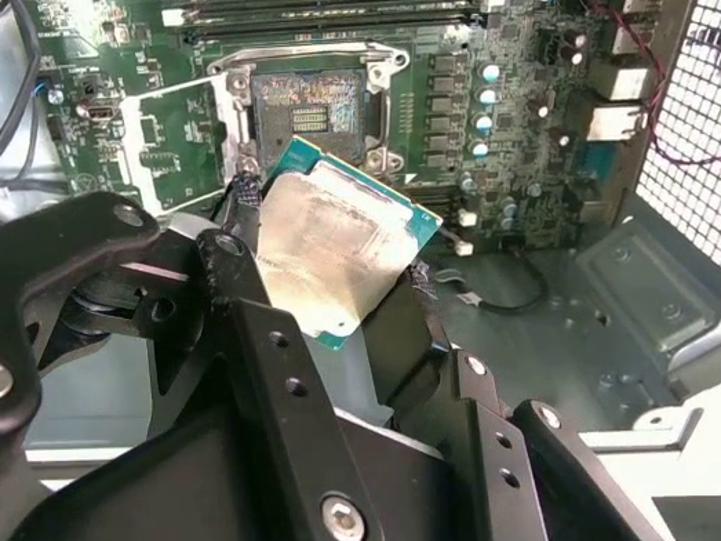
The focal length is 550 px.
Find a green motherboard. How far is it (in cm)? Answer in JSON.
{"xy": [437, 71], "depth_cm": 27.8}
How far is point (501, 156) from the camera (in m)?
0.30
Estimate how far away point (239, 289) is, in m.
0.10
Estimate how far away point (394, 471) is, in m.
0.08
